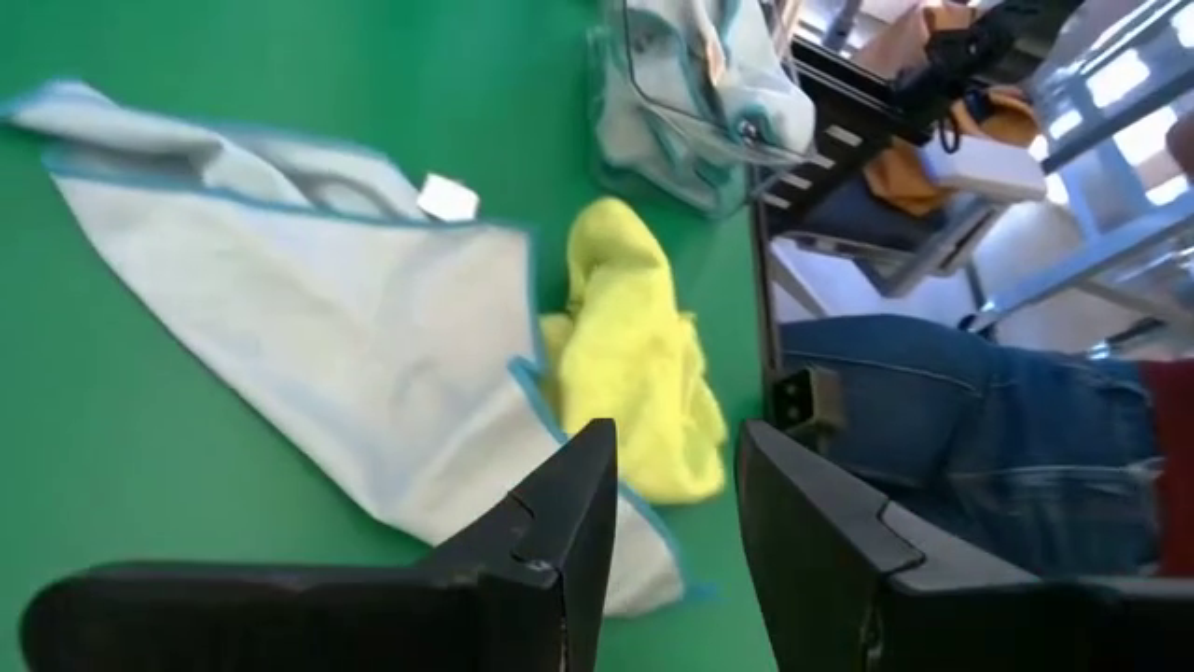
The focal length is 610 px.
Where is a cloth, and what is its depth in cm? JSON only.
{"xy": [349, 307], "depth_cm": 33.7}
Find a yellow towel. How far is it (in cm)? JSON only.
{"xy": [624, 348], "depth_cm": 34.9}
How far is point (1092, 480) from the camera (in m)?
0.544
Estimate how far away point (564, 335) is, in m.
0.378
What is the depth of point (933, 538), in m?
0.062
